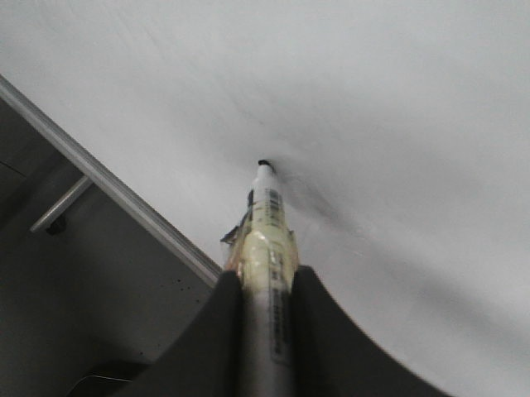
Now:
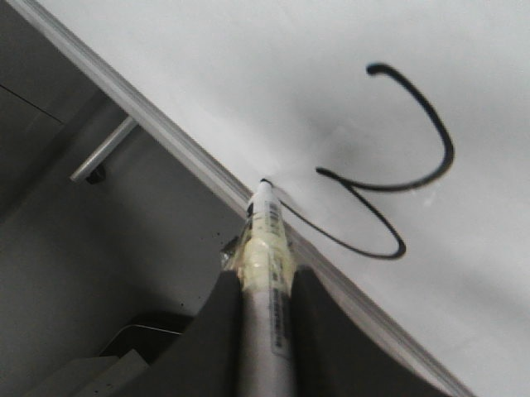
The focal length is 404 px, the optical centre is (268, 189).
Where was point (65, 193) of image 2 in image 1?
[24, 245]
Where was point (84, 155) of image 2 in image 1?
[44, 207]
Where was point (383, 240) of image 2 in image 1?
hidden
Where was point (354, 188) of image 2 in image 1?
hidden
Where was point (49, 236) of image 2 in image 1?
[5, 290]
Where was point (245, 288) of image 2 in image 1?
moved
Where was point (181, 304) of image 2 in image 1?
[141, 354]
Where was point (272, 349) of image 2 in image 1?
moved
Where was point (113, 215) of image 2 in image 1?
[73, 266]
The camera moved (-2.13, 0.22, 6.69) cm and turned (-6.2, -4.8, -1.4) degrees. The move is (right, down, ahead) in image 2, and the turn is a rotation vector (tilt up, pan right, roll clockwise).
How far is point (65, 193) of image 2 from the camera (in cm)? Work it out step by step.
Same point in image 1: (24, 245)
Lens distortion: small
Corrected for the turn = (24, 245) rotated by (6.2, 4.8, 1.4) degrees = (69, 194)
Parallax in x = 69 - 65 = 4 px, too small to triangulate
Depth by eye ≈ 118.8 cm
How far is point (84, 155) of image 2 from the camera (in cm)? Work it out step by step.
Same point in image 1: (44, 207)
Lens distortion: small
Corrected for the turn = (44, 207) rotated by (6.2, 4.8, 1.4) degrees = (86, 159)
Parallax in y = 159 - 155 = 4 px, too small to triangulate
Depth by eye ≈ 118.9 cm
